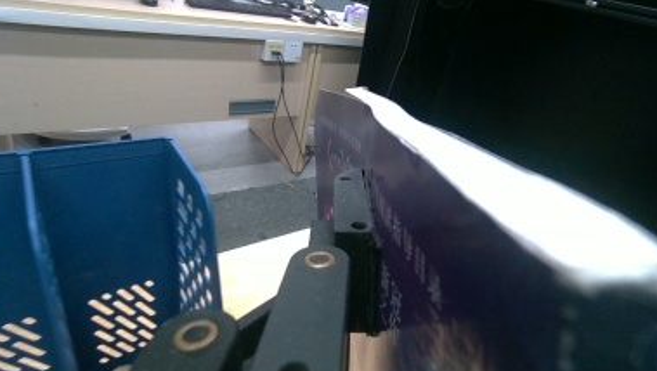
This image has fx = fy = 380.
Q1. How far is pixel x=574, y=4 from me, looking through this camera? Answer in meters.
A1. 1.043 meters.

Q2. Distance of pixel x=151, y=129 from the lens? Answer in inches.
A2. 83.1 inches.

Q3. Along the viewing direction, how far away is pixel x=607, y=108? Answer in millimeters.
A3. 1050 millimeters.

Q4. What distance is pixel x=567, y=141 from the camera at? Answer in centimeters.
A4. 116.6 centimeters.

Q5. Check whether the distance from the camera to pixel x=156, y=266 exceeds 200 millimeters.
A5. Yes.

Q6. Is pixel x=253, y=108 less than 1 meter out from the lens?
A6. No.

